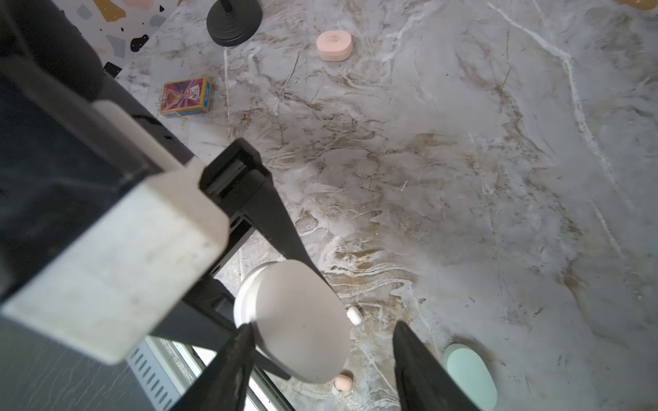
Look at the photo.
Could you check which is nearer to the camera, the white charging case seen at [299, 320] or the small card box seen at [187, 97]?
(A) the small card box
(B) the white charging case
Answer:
B
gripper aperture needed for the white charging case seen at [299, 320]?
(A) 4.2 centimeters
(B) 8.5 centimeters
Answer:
A
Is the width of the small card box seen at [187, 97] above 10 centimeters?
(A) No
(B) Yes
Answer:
A
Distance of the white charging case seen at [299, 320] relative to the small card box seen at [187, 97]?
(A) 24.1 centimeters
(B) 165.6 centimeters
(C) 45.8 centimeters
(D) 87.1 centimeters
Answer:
C
